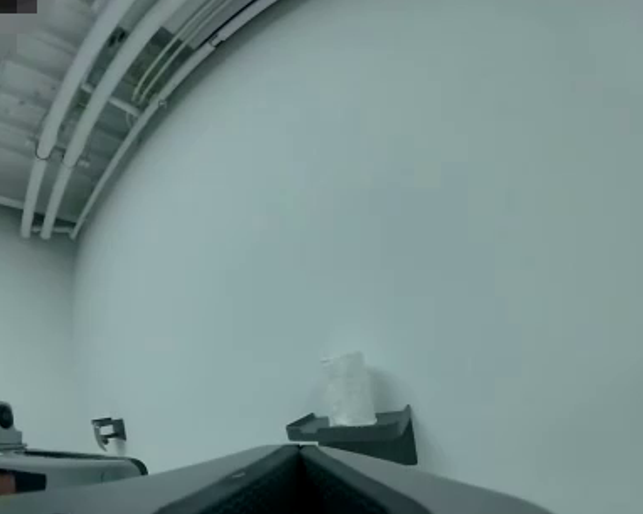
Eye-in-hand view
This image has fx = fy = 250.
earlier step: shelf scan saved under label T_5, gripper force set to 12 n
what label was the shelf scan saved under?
the shelf scan was saved under label T_5.
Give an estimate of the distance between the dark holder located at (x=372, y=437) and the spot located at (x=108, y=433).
130.1cm
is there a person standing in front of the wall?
no, there's nobody standing in front of the wall.
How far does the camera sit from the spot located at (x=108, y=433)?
76.0cm
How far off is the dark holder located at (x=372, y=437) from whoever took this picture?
27.2cm
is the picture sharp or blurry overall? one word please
blurry
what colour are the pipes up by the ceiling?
white or pale grey
